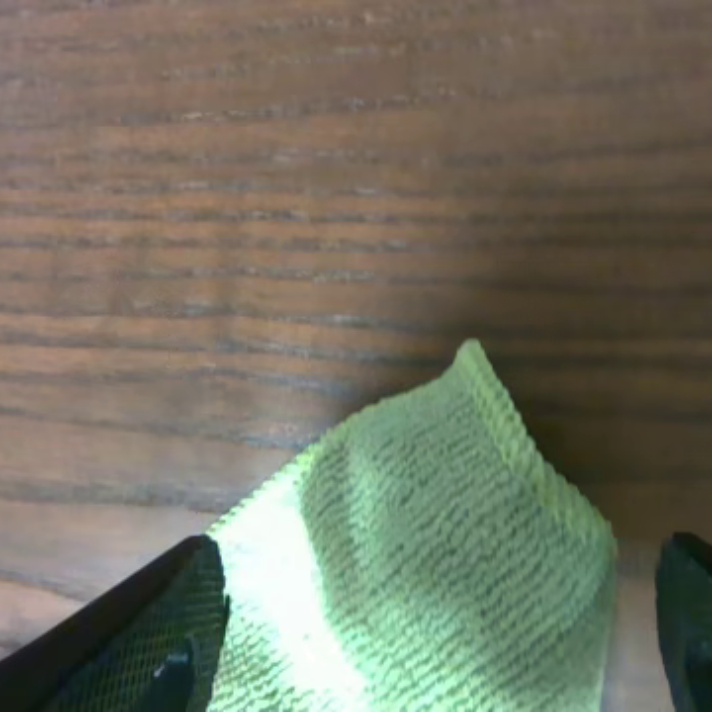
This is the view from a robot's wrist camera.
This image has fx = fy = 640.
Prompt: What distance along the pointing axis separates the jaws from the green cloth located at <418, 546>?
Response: 1.2 centimetres

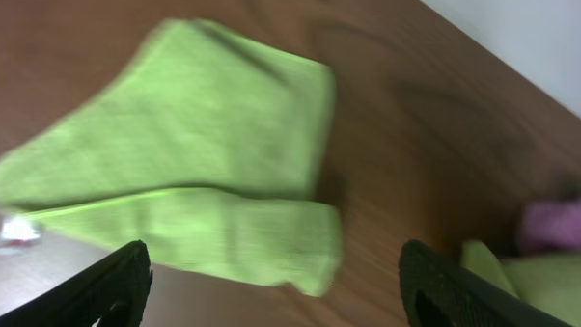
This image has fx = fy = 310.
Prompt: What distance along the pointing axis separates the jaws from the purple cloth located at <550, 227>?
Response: 16.9 centimetres

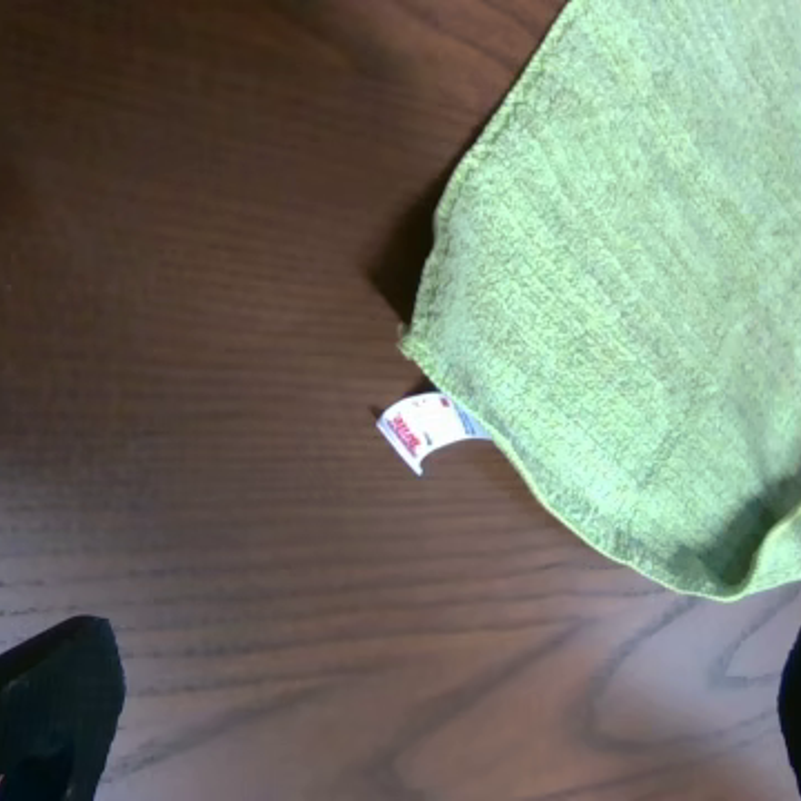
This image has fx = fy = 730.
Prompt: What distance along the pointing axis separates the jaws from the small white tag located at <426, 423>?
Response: 13.4 centimetres

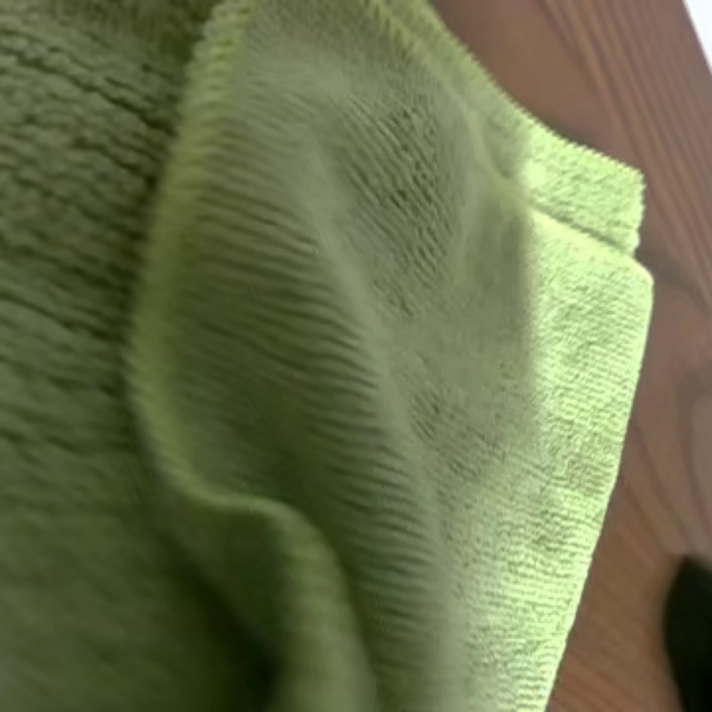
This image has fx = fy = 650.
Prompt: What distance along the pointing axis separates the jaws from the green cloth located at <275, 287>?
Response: 3.3 centimetres

